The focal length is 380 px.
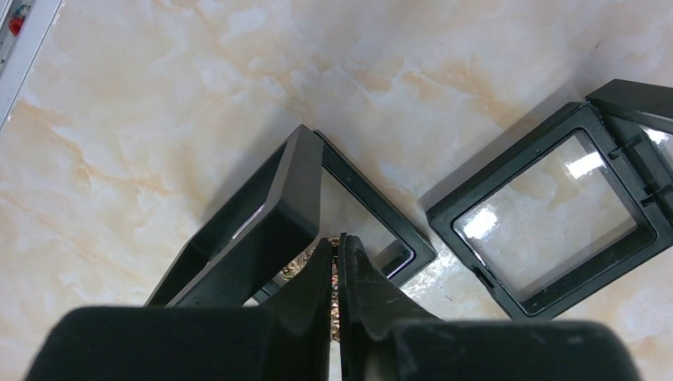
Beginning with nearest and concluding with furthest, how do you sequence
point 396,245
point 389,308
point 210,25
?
point 389,308 < point 210,25 < point 396,245

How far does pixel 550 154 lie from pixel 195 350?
149 millimetres

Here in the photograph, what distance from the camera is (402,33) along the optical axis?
5.27 inches

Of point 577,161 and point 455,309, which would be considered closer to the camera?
point 577,161

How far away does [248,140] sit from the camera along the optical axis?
14.9 cm

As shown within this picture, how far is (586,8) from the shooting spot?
5.05 inches

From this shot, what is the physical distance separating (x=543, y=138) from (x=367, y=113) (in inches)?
2.50

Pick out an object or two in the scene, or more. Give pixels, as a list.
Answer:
- open black display box (261, 223)
- brooch (294, 268)

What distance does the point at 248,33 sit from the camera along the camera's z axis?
0.14 m

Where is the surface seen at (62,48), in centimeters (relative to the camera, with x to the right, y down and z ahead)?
(-10.1, -5.3, 14.2)

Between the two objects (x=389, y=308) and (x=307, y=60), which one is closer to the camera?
(x=389, y=308)

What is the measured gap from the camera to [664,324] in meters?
0.17

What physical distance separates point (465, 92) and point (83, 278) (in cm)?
18.3

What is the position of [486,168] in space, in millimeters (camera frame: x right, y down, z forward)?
(57, -8, 145)

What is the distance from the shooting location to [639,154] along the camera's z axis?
13.2 centimetres

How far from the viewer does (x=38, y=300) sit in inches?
7.02

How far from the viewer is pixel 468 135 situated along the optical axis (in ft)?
0.47

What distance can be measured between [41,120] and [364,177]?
0.424 feet
